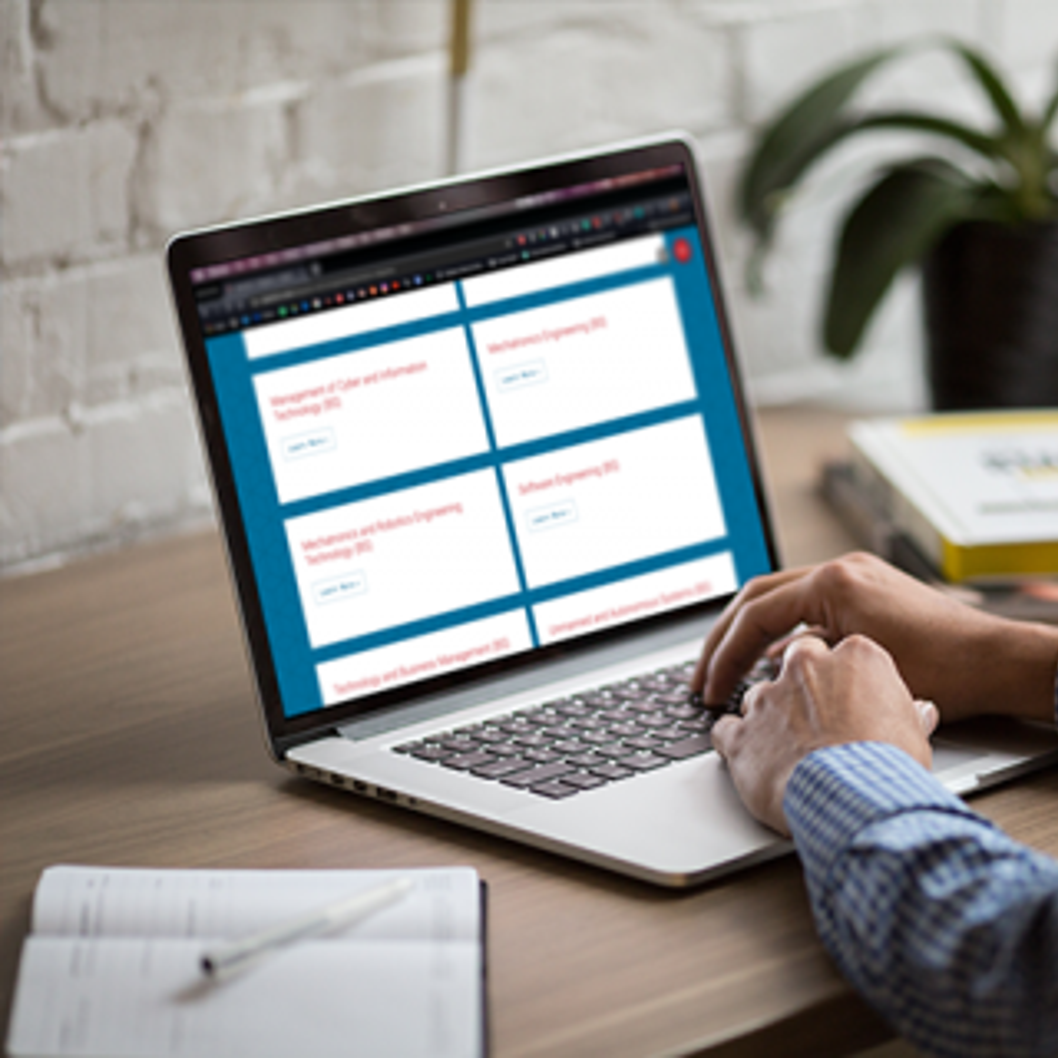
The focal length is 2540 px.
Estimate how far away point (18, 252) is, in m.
1.40
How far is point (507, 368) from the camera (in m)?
1.24
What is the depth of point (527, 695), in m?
1.23
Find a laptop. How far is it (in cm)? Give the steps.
Position in the image: (500, 500)
Edge pixels: (348, 203), (686, 884)
Apparent span = sqrt((686 - 348)**2 + (884 - 203)**2) = 760 px
Physical span ~ 36.4 cm
Distance from the camera = focal length * physical span / apparent span = 2540 * 36.4 / 760 = 121.7 cm
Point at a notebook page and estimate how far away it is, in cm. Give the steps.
Position in the image: (246, 900)
Edge pixels: (34, 900), (477, 904)
Apparent span = sqrt((477 - 34)**2 + (904 - 900)**2) = 443 px
Physical span ~ 18.1 cm
Distance from the camera = focal length * physical span / apparent span = 2540 * 18.1 / 443 = 103.8 cm
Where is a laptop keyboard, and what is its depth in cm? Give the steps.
Position in the image: (586, 735)
Edge pixels: (395, 752), (775, 672)
Apparent span = sqrt((775 - 395)**2 + (752 - 672)**2) = 388 px
Physical span ~ 18.0 cm
Distance from the camera = focal length * physical span / apparent span = 2540 * 18.0 / 388 = 117.8 cm
